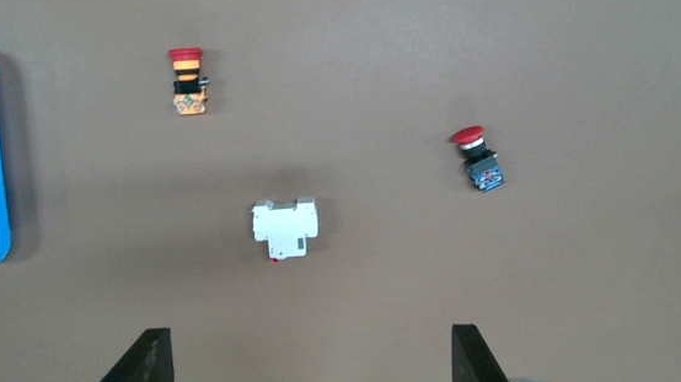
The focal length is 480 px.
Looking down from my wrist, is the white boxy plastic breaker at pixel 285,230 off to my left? yes
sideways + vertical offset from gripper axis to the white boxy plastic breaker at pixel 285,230 5.5 cm to the left, 7.2 cm down
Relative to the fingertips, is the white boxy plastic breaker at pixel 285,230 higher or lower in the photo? higher
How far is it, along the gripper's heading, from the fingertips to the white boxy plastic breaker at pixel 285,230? 41.1 cm
